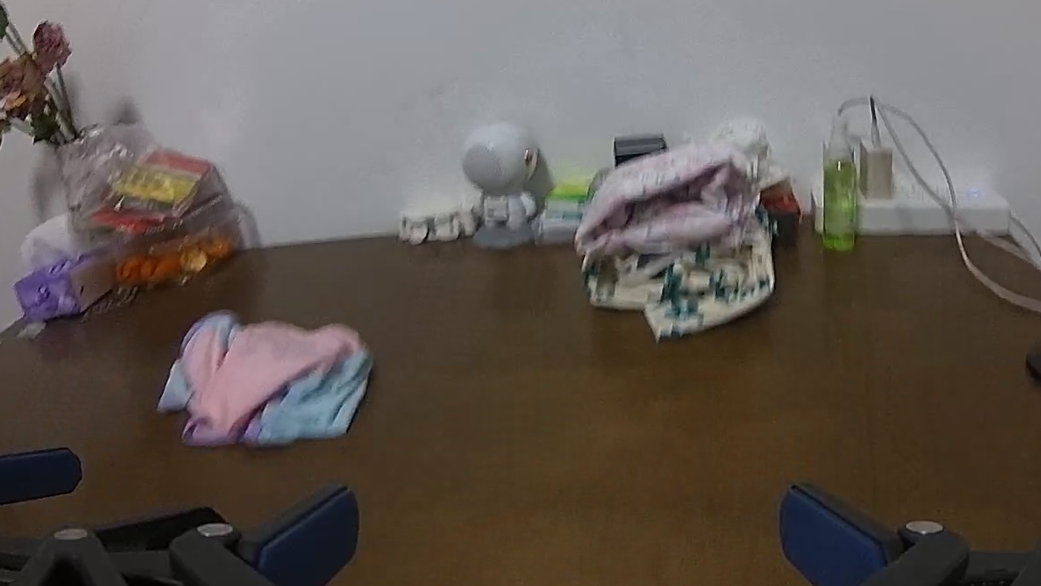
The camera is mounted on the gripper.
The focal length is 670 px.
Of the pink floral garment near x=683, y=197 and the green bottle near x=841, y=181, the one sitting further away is the green bottle.
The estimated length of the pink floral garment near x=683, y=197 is 13.3 centimetres.
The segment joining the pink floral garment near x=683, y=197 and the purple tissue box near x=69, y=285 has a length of 84.8 centimetres.
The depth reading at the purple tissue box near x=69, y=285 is 75.4 centimetres.
